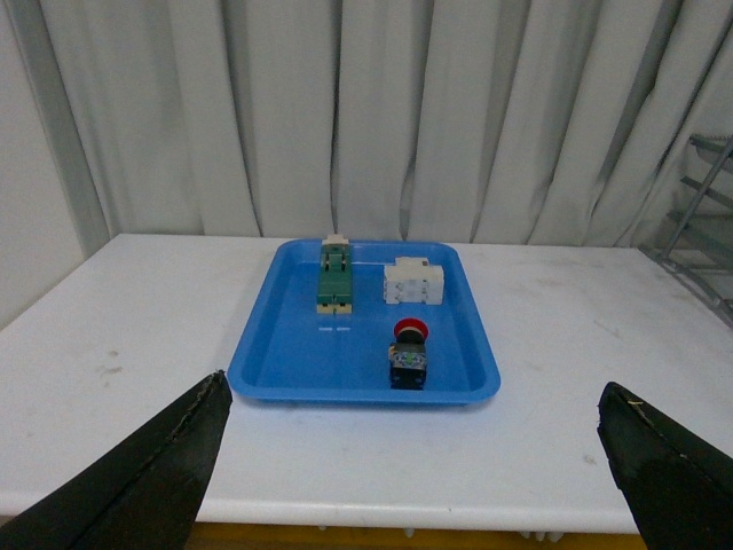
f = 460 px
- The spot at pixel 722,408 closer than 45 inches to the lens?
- Yes.
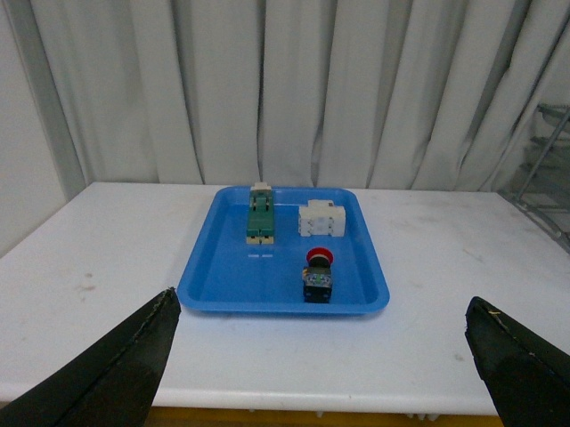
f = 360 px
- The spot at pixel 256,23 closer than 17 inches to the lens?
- No.
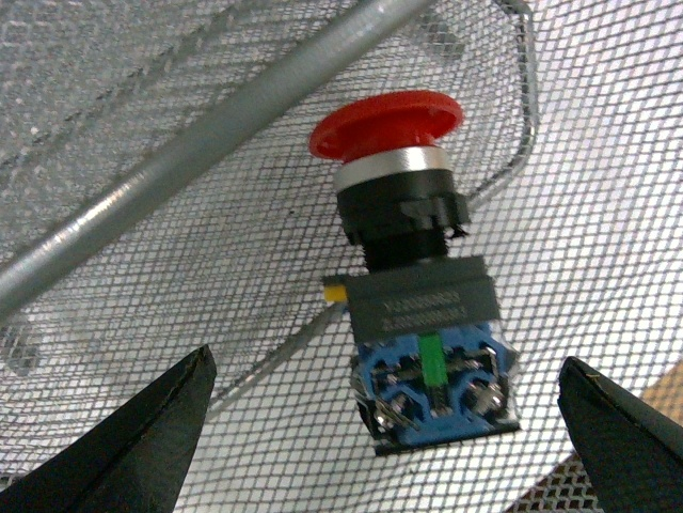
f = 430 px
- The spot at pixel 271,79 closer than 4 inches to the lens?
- Yes.
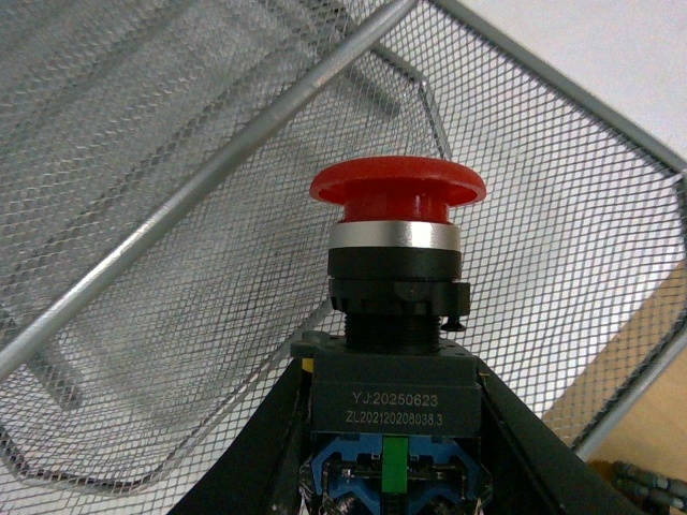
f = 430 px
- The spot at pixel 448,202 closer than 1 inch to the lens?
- No.
